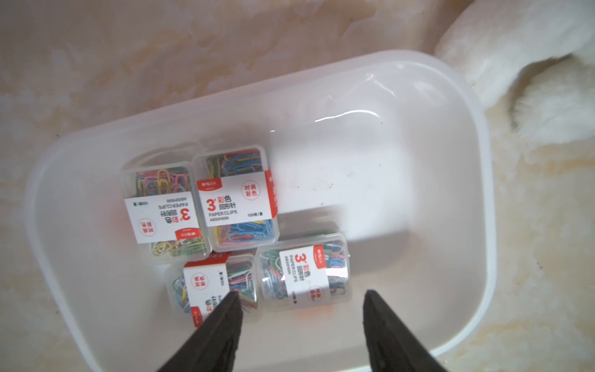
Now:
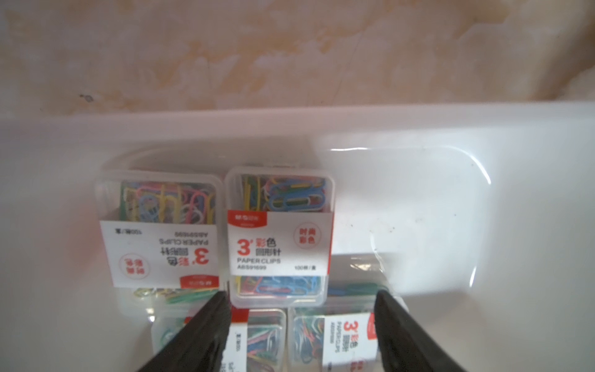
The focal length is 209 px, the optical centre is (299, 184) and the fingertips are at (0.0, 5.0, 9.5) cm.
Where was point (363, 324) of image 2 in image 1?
[310, 255]
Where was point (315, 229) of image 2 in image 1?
[255, 184]
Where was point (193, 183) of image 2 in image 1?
[174, 167]
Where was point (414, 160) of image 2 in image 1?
[334, 127]
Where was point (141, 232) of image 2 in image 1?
[147, 202]
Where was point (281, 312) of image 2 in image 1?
[252, 256]
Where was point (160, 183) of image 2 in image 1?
[155, 171]
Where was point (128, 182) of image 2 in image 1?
[139, 175]
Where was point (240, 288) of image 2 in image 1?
[217, 238]
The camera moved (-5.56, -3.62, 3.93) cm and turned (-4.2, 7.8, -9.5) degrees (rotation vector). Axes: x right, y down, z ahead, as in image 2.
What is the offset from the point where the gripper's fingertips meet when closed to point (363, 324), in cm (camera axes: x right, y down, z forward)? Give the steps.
Match in image 1: (310, 255)
Lens distortion: small
Corrected for the turn = (310, 255) rotated by (4.2, -7.8, 9.5) degrees = (271, 237)
Disparity in x = 271 − 363 = -92 px
Pixels from centre = 271 − 299 = -28 px
Depth = (focal length × move right − pixels from centre × move ahead) ÷ disparity = (209 × (-5.56) − (-28) × 3.93) ÷ (-92) = (-1162.04 − (-110.04)) ÷ (-92) = -1052 ÷ (-92) = 11.4 cm
Right of the camera ≈ 3.5 cm
Down from the camera ≈ 7.2 cm
From the fingertips = (right, down, depth) − fingertips = (3.5, 7.2, 11.4) − (0.0, 5.0, 9.5) = (3.5, 2.2, 1.9) cm
Between the fingers? no
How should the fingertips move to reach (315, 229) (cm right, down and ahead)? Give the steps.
Match in image 1: (255, 184)
Lens distortion: small
Corrected for the turn = (255, 184) rotated by (4.2, -7.8, 9.5) degrees = (226, 158)
Disparity in x = 226 − 315 = -89 px
Pixels from centre = 226 − 299 = -73 px
Depth = (focal length × move right − pixels from centre × move ahead) ÷ disparity = (209 × (-5.56) − (-73) × 3.93) ÷ (-89) = (-1162.04 − (-286.89)) ÷ (-89) = -875.15 ÷ (-89) = 9.8 cm
Right of the camera = (x − centre x) × depth ÷ focal length = (315 − 299) × 9.8 ÷ 209 = 0.8 cm
Down from the camera = (y − centre y) × depth ÷ focal length = (229 − 184) × 9.8 ÷ 209 = 2.1 cm
From the fingertips = (right, down, depth) − fingertips = (0.8, 2.1, 9.8) − (0.0, 5.0, 9.5) = (0.8, -2.9, 0.3) cm
Between the fingers? no
